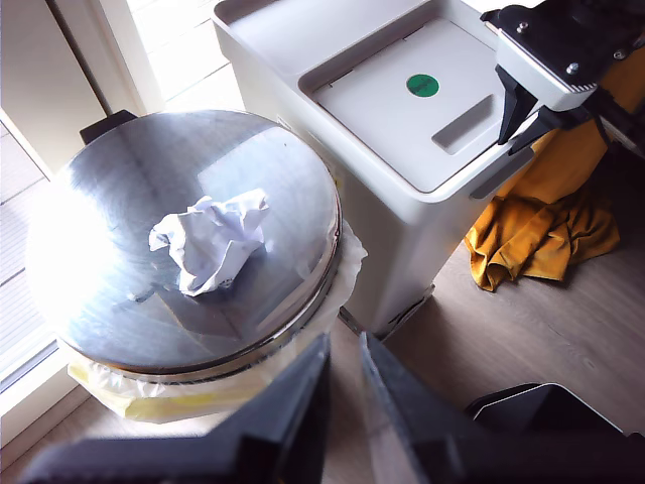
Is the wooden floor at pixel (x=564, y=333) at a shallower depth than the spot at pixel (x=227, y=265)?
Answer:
no
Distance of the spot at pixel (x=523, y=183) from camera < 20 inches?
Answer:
no
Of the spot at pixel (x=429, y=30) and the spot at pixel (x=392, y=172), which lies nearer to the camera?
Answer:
the spot at pixel (x=392, y=172)
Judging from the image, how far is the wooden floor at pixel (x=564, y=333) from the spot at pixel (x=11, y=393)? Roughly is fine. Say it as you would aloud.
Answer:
forty-seven inches
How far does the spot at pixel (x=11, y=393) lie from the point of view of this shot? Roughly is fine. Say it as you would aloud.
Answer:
thirty-five inches
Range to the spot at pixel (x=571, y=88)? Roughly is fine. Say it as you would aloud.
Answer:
twelve inches
